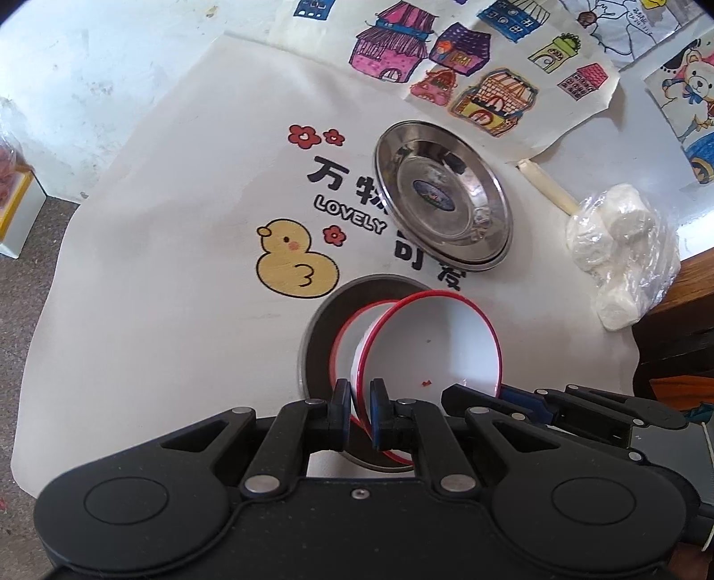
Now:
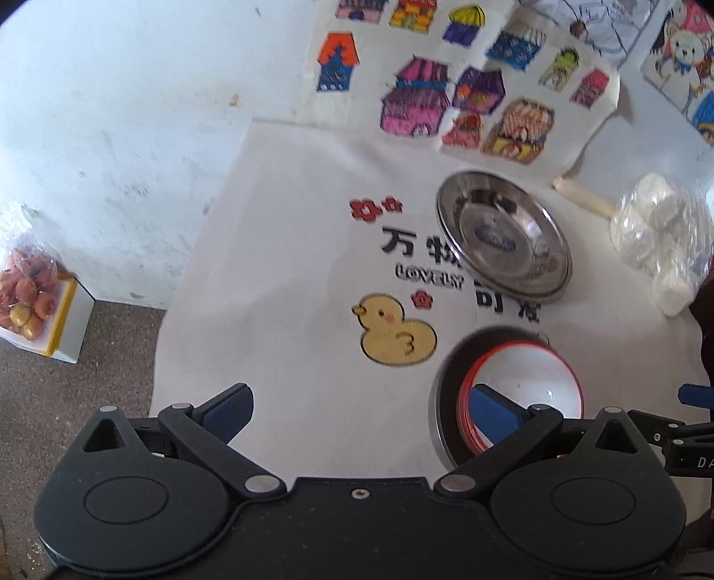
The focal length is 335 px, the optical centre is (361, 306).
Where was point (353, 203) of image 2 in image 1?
[293, 127]
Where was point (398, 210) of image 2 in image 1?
[338, 144]
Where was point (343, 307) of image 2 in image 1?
[247, 225]
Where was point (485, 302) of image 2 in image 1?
[404, 255]
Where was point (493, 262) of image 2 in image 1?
[424, 217]
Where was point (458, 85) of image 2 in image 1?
[440, 38]
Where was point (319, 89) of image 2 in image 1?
[296, 14]
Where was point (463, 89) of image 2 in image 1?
[445, 43]
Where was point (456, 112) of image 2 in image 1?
[432, 65]
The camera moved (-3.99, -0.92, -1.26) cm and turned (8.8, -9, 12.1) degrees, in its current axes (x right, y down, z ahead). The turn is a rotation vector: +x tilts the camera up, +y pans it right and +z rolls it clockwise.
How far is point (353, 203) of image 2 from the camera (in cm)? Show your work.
Match in image 1: (293, 127)
Lens distortion: too large to triangulate
Depth ~ 32.4 cm
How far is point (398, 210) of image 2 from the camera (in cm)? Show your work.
Match in image 1: (338, 144)
Lens distortion: too large to triangulate
Depth ~ 33.2 cm
